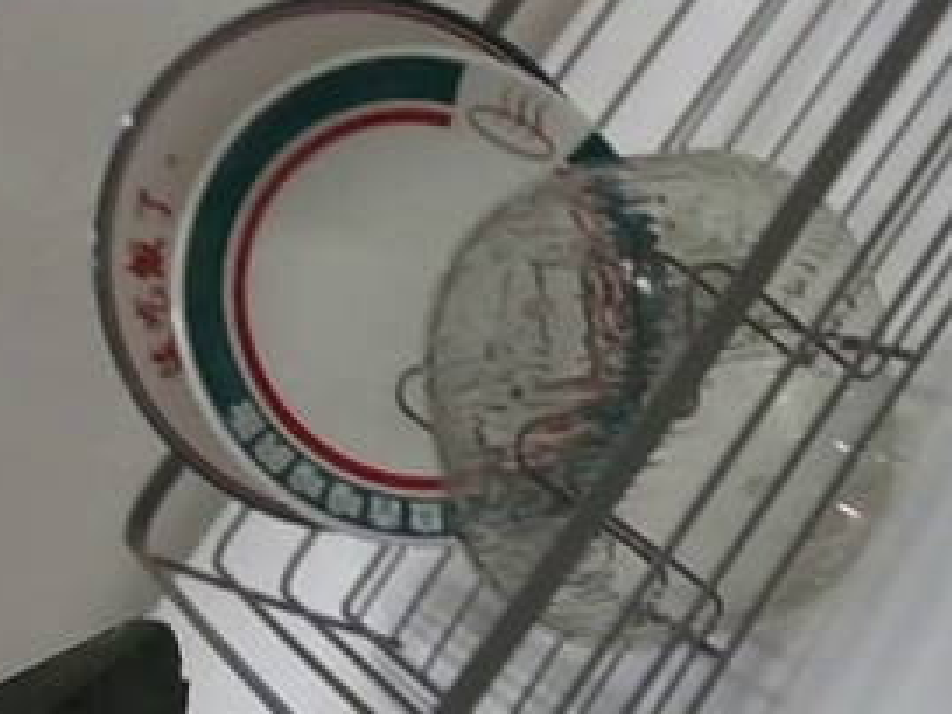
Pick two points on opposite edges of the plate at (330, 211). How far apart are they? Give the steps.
True size: about 17.9 cm
Edge pixels: (265, 494), (454, 54)
Size in the image = sqrt((454 - 265)^2 + (494 - 54)^2) = 479 px
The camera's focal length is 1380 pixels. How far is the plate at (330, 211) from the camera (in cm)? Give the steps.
Depth = focal length * true size / size in the image = 1380 * 17.9 / 479 = 51.6 cm
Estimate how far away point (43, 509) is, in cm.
71.0
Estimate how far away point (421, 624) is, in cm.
55.8
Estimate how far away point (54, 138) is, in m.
0.671
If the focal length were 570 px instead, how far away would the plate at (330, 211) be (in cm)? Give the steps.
Depth = focal length * true size / size in the image = 570 * 17.9 / 479 = 21.3 cm
